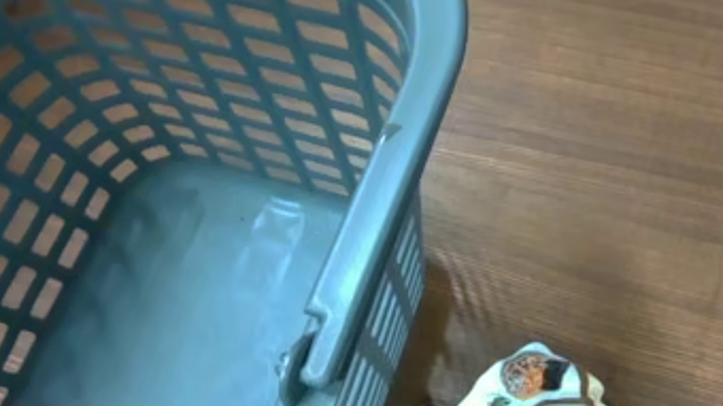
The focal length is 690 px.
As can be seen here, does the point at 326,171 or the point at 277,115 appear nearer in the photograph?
the point at 277,115

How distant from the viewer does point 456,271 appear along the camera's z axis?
0.49 metres

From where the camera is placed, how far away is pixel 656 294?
44.9 centimetres

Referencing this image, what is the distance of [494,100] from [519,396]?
23.5 centimetres

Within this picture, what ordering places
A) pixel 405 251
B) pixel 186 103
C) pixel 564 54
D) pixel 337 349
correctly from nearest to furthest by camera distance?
pixel 337 349 → pixel 405 251 → pixel 186 103 → pixel 564 54

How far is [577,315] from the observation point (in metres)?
0.46

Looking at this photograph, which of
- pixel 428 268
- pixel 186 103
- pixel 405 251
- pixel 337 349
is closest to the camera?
pixel 337 349

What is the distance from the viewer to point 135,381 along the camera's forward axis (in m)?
0.49

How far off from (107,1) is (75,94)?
101mm

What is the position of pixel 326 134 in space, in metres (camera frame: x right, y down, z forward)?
(-0.018, -0.039, 0.415)

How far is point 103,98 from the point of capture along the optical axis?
47.0cm

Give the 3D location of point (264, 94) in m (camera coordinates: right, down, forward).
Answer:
(-0.051, -0.059, 0.401)

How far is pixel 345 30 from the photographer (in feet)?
1.03

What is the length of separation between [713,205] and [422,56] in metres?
0.34

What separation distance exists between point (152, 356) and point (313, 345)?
1.067 ft

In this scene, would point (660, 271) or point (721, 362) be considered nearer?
point (721, 362)

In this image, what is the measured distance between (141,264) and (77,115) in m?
0.11

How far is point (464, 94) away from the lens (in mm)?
547

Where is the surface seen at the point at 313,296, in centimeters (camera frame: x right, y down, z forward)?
(-1.3, 2.7, 20.3)

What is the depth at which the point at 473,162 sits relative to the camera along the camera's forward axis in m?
0.52

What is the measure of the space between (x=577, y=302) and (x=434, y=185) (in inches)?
5.43

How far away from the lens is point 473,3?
0.58 metres

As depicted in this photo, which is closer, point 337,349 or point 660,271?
point 337,349
